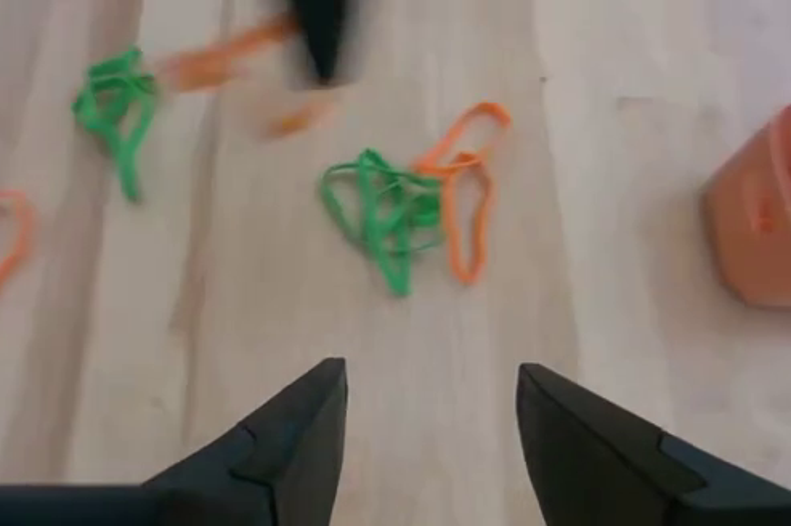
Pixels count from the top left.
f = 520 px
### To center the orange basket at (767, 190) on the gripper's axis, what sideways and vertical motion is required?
177 millimetres right, 12 millimetres up

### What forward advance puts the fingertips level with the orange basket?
~161 millimetres

